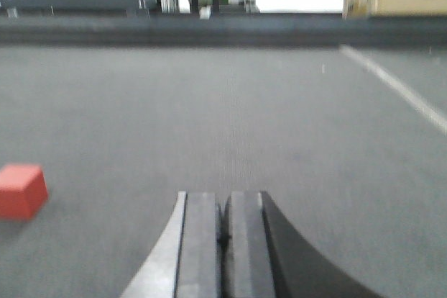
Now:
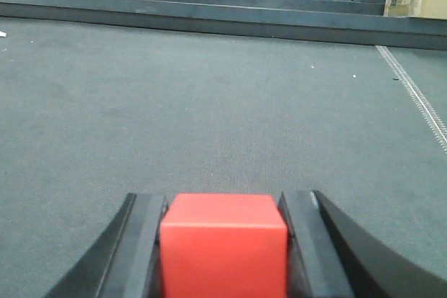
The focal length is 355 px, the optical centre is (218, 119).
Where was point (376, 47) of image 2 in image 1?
[341, 46]
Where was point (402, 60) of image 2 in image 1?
[368, 54]
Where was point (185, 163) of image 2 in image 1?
[148, 148]
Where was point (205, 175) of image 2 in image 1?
[172, 157]
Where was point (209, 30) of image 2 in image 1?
[171, 44]
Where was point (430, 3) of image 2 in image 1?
[386, 0]
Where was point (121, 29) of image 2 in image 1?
[77, 48]
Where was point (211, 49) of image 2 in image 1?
[174, 58]
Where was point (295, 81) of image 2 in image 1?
[263, 76]
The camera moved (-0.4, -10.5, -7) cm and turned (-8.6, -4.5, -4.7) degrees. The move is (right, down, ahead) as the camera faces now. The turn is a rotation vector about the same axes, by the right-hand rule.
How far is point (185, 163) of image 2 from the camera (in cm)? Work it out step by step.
Match in image 1: (148, 148)
Lens distortion: small
Corrected for the turn = (148, 148) rotated by (8.6, 4.5, 4.7) degrees = (177, 90)
Shift in y = 90 - 163 = -73 px
Pixels from centre = 90 - 119 = -29 px
Depth = (focal length * move down - pixels from centre * move ahead) / shift = (355 * (-10.5) - (-29) * (-7)) / (-73) = (-3727.5 - 203) / (-73) = -3930.5 / (-73) = 53.8 cm
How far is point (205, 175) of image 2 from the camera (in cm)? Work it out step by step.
Match in image 1: (172, 157)
Lens distortion: small
Corrected for the turn = (172, 157) rotated by (8.6, 4.5, 4.7) degrees = (200, 101)
Shift in y = 101 - 175 = -74 px
Pixels from centre = 101 - 119 = -18 px
Depth = (focal length * move down - pixels from centre * move ahead) / shift = (355 * (-10.5) - (-18) * (-7)) / (-74) = (-3727.5 - 126) / (-74) = -3853.5 / (-74) = 52.1 cm
